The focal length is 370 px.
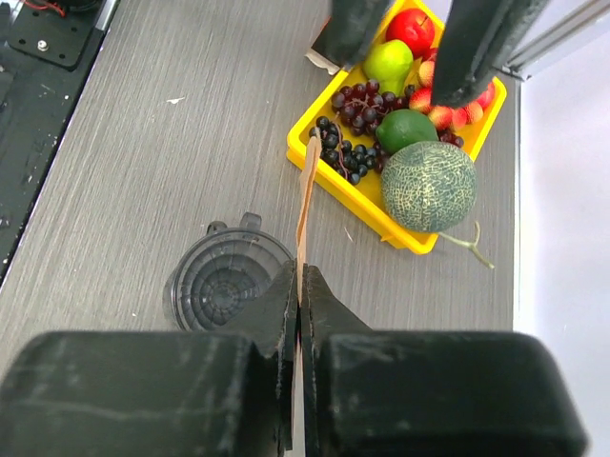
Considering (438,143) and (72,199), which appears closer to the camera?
(72,199)

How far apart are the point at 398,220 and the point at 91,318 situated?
369 millimetres

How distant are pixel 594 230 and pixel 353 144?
396mm

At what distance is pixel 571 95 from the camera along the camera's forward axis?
0.668 metres

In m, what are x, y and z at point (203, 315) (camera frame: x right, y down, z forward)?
(-0.086, 0.073, 0.310)

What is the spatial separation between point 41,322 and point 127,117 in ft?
0.817

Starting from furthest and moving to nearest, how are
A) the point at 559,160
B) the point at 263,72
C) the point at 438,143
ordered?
the point at 559,160 > the point at 263,72 > the point at 438,143

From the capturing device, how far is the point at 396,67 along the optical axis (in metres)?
0.556

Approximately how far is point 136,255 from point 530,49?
0.836 m

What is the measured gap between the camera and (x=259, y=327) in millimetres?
83

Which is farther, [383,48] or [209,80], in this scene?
[383,48]

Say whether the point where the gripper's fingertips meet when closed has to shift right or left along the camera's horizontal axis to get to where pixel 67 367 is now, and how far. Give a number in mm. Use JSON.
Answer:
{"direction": "left", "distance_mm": 18}

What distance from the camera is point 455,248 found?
60.5cm

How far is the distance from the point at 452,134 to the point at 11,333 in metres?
0.612

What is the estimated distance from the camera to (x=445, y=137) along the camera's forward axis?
563 mm

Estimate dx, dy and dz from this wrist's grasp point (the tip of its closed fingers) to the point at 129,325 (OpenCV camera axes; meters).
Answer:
(-0.191, 0.088, 0.257)

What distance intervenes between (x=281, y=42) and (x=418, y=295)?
0.435 metres

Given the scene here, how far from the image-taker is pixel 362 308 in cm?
51.8

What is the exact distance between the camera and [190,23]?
0.511m

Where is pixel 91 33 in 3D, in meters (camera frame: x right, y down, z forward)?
(-0.264, -0.238, 0.452)

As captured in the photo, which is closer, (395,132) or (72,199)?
(72,199)

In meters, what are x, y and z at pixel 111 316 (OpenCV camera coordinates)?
(-0.212, 0.096, 0.401)

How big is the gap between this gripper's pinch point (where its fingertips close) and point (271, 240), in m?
0.165

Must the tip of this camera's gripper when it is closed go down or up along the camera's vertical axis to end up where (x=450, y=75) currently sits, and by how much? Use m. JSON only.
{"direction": "up", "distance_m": 0.064}

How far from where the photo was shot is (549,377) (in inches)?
1.29

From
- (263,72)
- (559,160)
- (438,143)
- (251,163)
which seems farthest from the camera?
(559,160)

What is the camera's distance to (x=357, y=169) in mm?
525
